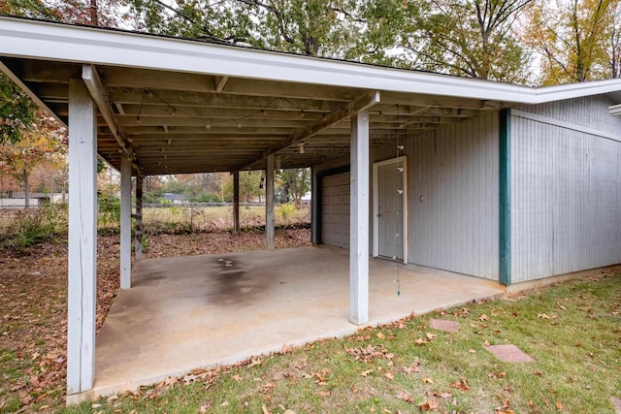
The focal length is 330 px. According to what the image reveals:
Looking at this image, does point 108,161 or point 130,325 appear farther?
point 108,161

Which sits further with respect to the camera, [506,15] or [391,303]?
[506,15]

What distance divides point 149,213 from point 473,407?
1146cm

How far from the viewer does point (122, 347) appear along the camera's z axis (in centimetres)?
293

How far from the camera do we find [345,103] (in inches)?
144

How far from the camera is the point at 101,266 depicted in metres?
7.21

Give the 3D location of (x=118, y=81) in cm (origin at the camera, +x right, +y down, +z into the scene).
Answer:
(-158, -103, 269)

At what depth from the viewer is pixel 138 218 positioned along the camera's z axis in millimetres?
6496

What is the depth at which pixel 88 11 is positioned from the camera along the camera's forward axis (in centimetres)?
809

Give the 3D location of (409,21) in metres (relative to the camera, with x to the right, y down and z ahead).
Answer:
(3.80, -7.09, 12.44)

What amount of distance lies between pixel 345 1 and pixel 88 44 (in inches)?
446

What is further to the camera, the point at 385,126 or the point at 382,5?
the point at 382,5

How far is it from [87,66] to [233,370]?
245cm

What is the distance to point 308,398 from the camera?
7.36 feet

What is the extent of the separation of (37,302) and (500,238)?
22.3ft

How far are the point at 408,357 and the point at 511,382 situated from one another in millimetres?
746

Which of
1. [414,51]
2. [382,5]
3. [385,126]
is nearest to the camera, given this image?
[385,126]

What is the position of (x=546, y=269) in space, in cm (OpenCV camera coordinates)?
(363, 95, 500)

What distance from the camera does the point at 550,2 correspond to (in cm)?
1215

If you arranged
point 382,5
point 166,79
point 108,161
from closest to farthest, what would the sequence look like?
1. point 166,79
2. point 108,161
3. point 382,5

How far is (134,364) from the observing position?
2.63 meters

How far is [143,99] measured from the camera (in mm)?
3248

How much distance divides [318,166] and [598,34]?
11.5m
